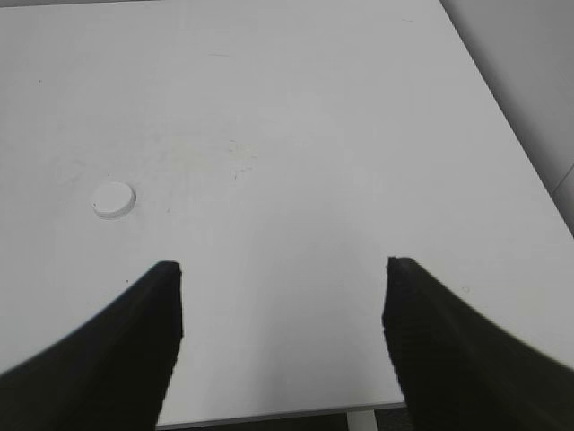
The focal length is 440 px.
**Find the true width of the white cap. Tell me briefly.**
In reality, the white cap is 4.1 cm wide.

